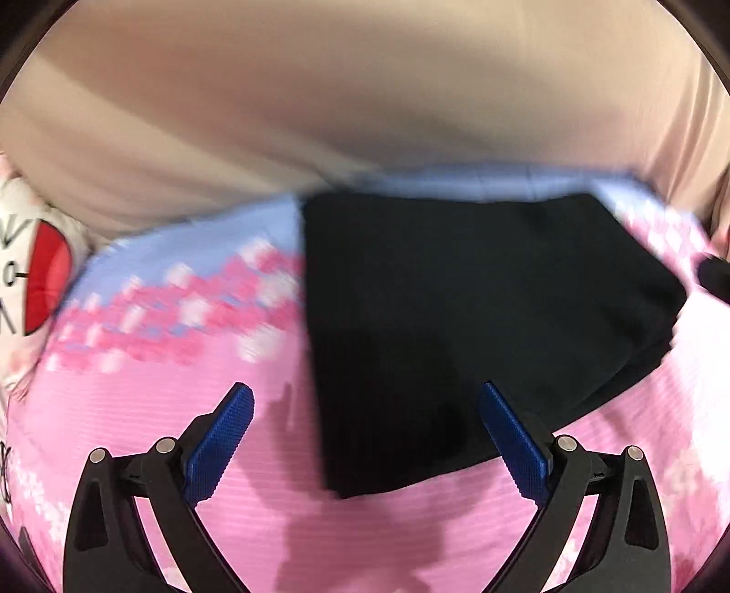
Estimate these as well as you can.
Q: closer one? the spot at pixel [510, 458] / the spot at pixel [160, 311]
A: It's the spot at pixel [510, 458].
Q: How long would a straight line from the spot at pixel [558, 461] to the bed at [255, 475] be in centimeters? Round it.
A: The distance is about 16 cm.
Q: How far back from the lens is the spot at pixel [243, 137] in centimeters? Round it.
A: About 23 cm.
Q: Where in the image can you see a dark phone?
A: I don't see any dark phone in this image.
